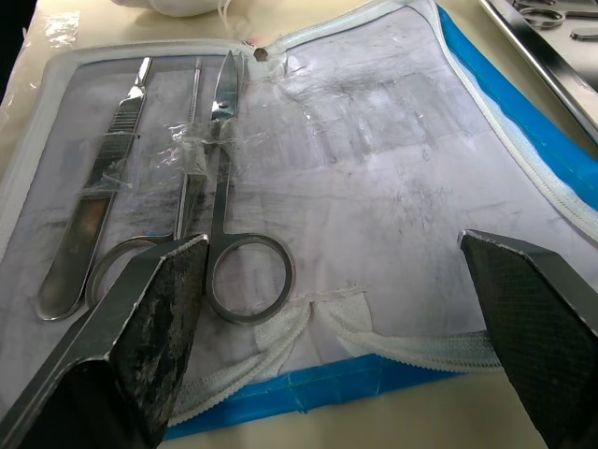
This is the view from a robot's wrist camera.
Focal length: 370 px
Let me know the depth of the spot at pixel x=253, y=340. The depth is 89 mm.
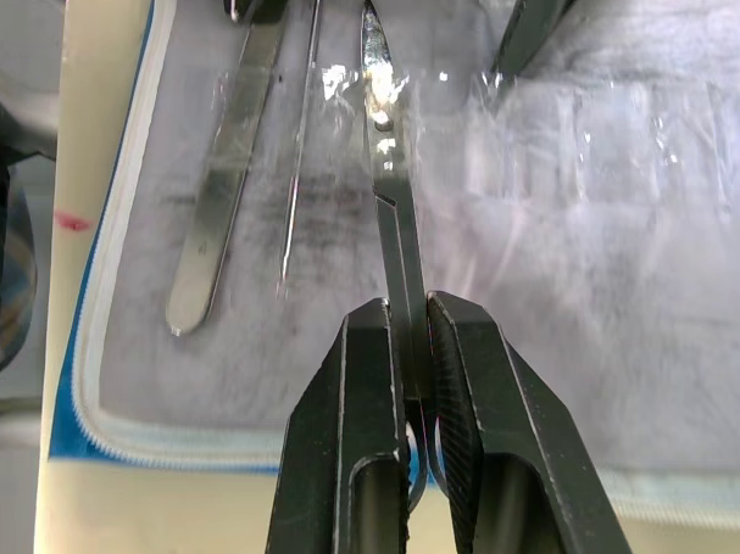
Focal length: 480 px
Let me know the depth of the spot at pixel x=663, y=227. The depth is 126 mm.
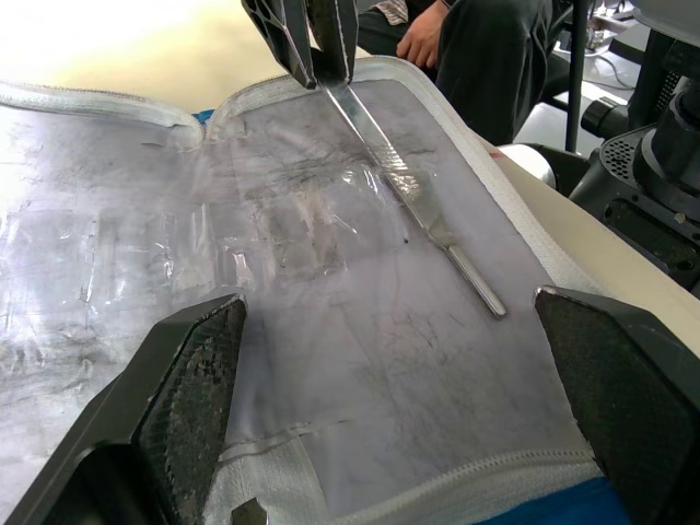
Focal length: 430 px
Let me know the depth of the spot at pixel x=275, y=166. The depth is 137 mm.
